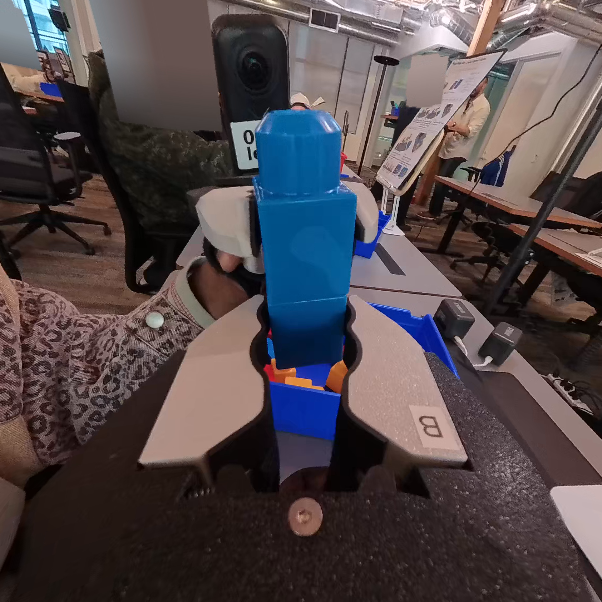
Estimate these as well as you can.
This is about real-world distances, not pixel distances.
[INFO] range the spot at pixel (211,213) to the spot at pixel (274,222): 3.5 centimetres
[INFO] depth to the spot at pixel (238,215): 10.4 centimetres
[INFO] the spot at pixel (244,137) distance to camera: 20.5 centimetres
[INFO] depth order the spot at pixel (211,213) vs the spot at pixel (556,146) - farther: the spot at pixel (556,146)
